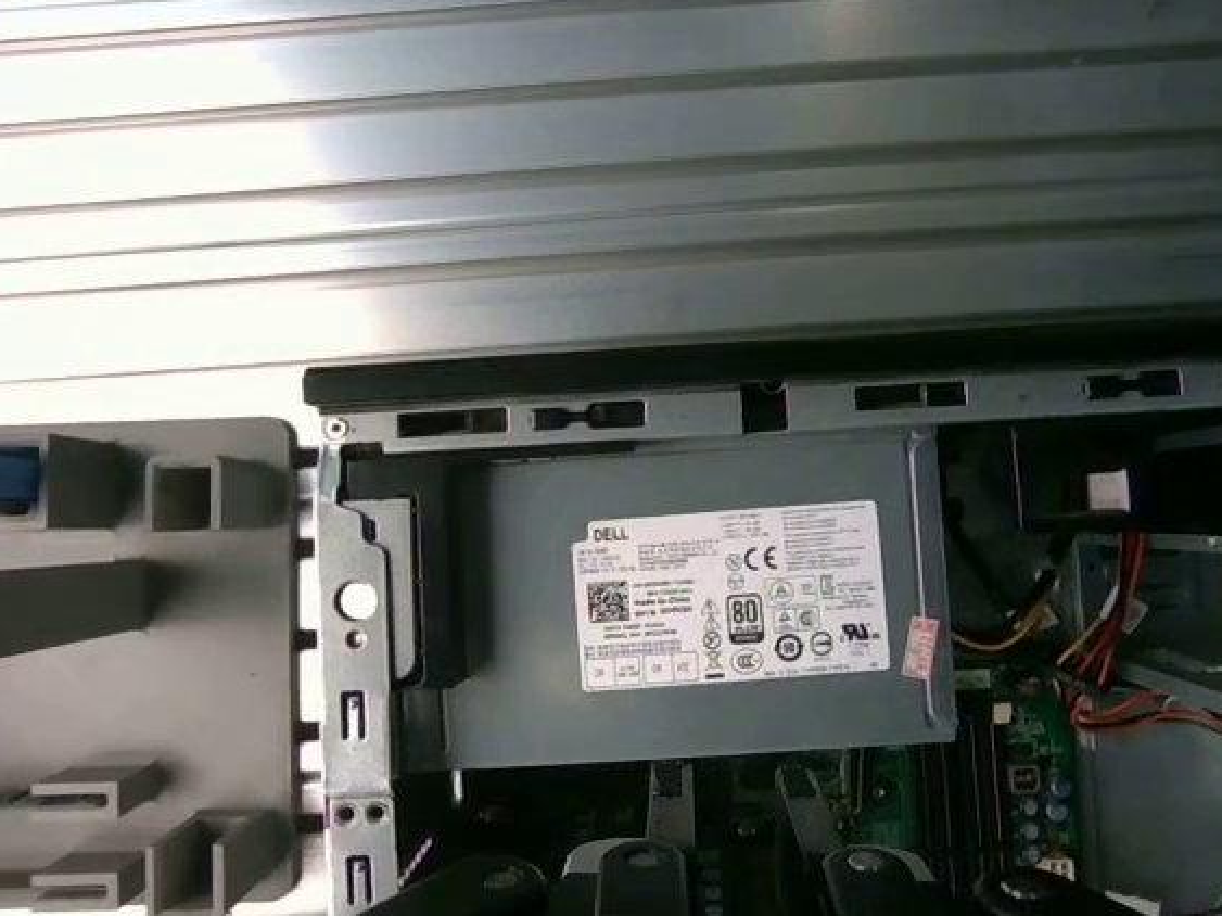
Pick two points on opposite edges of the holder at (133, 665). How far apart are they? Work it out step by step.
Actual size ≈ 19.9 cm
Opposite edges: (132, 422), (132, 901)
Apparent size = 901 − 422 = 479 px
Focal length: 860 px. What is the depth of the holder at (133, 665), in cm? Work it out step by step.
Distance = focal length × actual size ÷ apparent size = 860 × 19.9 ÷ 479 = 35.7 cm
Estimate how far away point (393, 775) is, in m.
0.202
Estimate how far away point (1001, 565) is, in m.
0.362
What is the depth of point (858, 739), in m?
0.214
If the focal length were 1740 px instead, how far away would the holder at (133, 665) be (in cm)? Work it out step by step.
Distance = focal length × actual size ÷ apparent size = 1740 × 19.9 ÷ 479 = 72.3 cm
